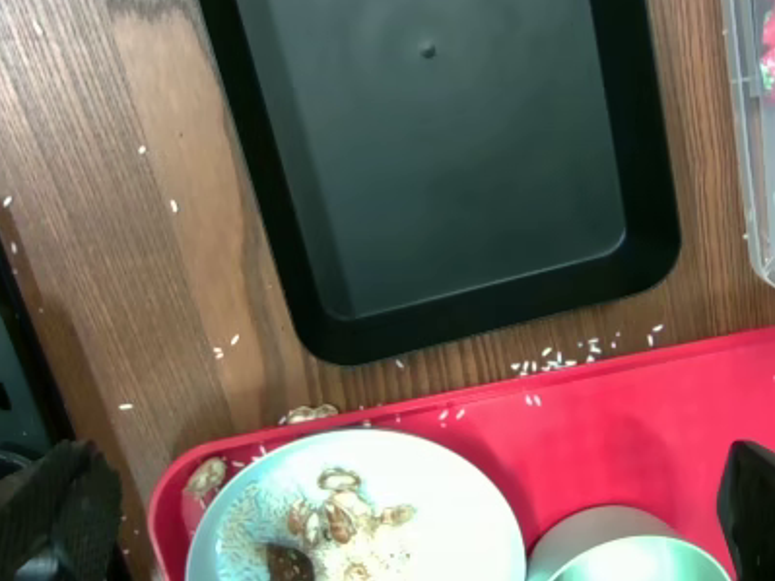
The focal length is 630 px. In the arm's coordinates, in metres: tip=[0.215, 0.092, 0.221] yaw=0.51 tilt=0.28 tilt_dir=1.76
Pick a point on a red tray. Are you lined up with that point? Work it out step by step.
Red tray: pixel (673, 416)
Going straight down, the gripper lands at: (375, 229)
Offset right in the image: about 0.172 m
Offset up in the image: about -0.111 m
Image right, in the arm's axes = (cos(yaw), sin(yaw)) = (cos(0.51), sin(0.51)) = (0.873, 0.488)
Image up, in the arm's axes = (-sin(yaw), cos(yaw)) = (-0.488, 0.873)
Move = offset right * image right + offset up * image up = 0.172 * (0.873, 0.488) + (-0.111) * (-0.488, 0.873) = (0.204, -0.013) m
New position = tip + move = (0.215, 0.092) + (0.204, -0.013) = (0.419, 0.079) m
Length of the move = sqrt(0.204^2 + (-0.013)^2) = 0.204 m
Lined up (within 0.02 m)? 0.204 >= 0.02, so no
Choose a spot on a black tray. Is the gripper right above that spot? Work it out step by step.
Black tray: pixel (438, 115)
Going straight down, the gripper lands at: (375, 229)
Offset right in the image: about 0.031 m
Offset up in the image: about 0.058 m
Image right, in the arm's axes = (cos(yaw), sin(yaw)) = (cos(0.51), sin(0.51)) = (0.873, 0.488)
Image up, in the arm's axes = (-sin(yaw), cos(yaw)) = (-0.488, 0.873)
Move = offset right * image right + offset up * image up = 0.031 * (0.873, 0.488) + 0.058 * (-0.488, 0.873) = (-0.001, 0.066) m
New position = tip + move = (0.215, 0.092) + (-0.001, 0.066) = (0.214, 0.158) m
Length of the move = sqrt((-0.001)^2 + 0.066^2) = 0.066 m
Lined up (within 0.02 m)? 0.066 >= 0.02, so no
